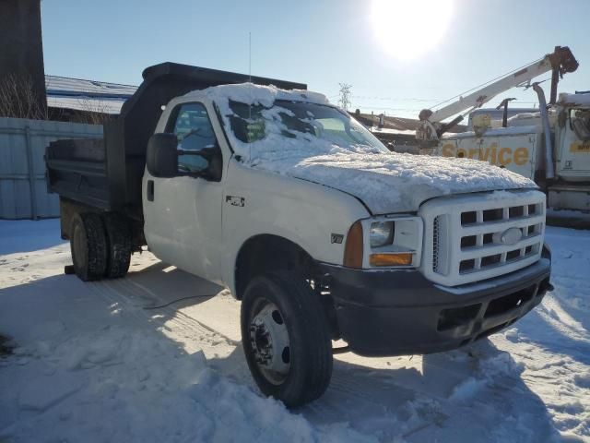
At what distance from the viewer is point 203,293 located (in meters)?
5.18

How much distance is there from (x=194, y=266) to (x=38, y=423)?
5.32 feet

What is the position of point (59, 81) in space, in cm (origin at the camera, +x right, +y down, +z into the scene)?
(-1253, -743, 2509)

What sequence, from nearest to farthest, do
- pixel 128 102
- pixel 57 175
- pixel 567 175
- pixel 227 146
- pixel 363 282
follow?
pixel 363 282
pixel 227 146
pixel 128 102
pixel 57 175
pixel 567 175

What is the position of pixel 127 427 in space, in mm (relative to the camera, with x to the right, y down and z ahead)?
(-932, 1148, 2627)

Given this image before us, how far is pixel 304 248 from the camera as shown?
2.74 meters

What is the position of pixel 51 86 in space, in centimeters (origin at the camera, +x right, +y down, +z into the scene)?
(-1176, -651, 2273)

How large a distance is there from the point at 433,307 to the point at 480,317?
368mm

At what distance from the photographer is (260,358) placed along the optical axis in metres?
2.98

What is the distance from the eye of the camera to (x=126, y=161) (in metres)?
4.77

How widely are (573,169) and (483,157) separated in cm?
215

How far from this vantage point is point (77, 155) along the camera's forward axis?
6008 millimetres

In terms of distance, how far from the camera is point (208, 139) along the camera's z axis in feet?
12.7

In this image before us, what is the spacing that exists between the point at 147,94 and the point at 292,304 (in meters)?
3.34

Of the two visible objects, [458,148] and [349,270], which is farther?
[458,148]

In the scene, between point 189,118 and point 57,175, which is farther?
point 57,175

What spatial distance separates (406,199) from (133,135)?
10.9ft

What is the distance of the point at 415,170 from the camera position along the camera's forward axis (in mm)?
2857

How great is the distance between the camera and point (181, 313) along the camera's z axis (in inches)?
177

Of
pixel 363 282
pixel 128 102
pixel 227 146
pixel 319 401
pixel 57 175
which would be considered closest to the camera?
pixel 363 282

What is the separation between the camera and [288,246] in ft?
10.1

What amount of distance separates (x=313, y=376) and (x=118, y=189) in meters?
3.21
